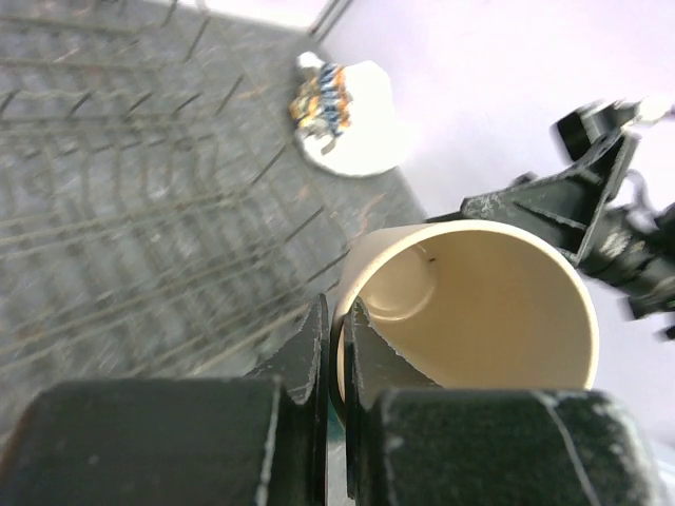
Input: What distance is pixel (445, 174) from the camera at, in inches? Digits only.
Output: 31
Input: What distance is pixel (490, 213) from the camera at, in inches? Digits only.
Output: 11
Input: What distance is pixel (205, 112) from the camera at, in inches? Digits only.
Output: 21
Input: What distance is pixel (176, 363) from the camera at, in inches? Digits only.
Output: 15
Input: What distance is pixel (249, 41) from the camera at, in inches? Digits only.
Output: 27
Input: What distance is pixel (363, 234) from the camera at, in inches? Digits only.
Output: 25
